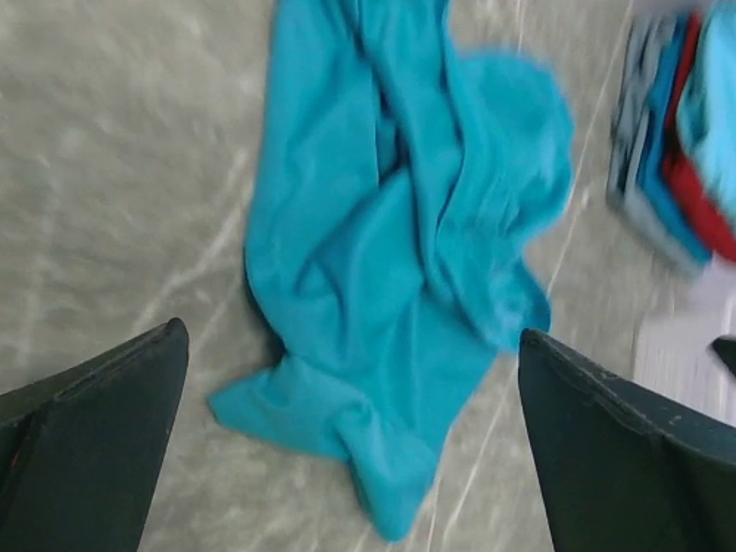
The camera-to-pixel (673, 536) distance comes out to 72 mm.
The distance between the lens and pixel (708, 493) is 64 mm.
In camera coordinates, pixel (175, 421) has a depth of 272 mm.
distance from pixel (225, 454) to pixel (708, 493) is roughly 260 mm
